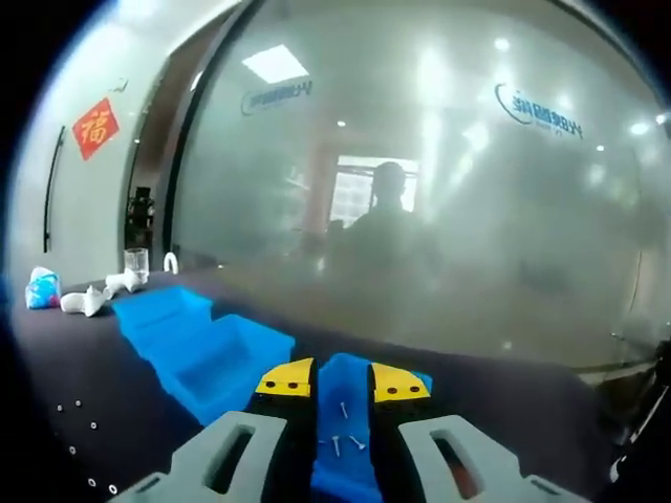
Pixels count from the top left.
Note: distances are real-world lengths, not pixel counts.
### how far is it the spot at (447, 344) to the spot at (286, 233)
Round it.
40 cm

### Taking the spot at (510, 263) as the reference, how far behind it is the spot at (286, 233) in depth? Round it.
13 cm

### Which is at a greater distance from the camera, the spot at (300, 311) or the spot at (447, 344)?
The spot at (300, 311)

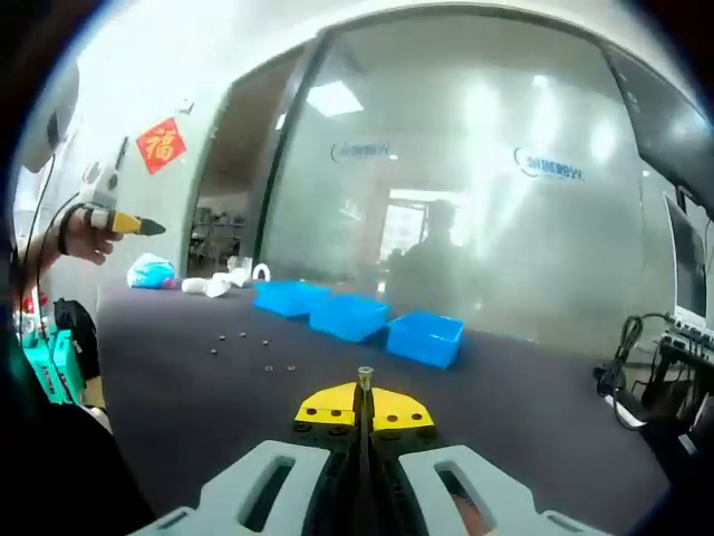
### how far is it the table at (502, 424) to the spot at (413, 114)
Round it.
87 cm

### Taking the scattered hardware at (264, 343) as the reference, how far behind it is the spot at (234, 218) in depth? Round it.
124 cm

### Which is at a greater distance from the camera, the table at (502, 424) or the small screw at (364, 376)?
The table

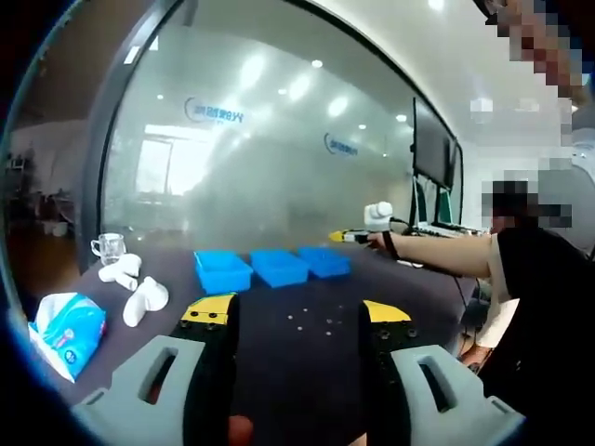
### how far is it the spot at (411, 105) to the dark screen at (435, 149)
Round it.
91 cm

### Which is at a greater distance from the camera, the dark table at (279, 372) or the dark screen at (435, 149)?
The dark screen

